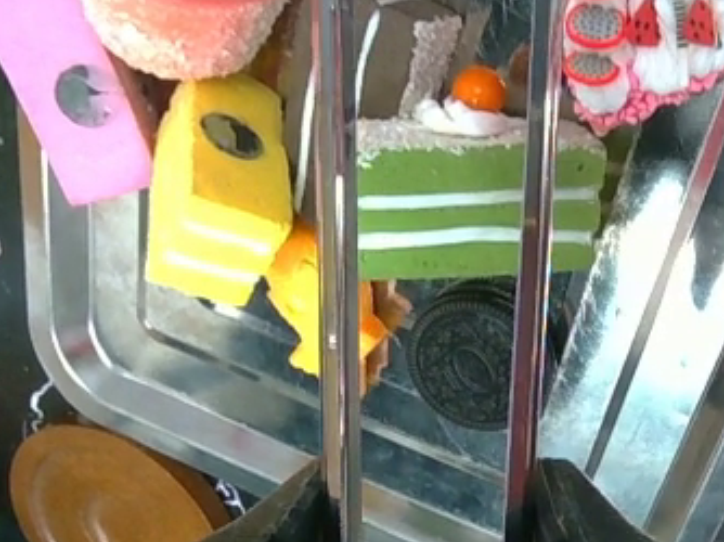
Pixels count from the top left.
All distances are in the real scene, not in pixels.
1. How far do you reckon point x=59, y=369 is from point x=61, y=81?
Close to 13.2 cm.
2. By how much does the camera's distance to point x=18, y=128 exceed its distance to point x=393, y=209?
Close to 10.1 cm.
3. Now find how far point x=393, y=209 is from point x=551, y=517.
About 11.1 cm apart.
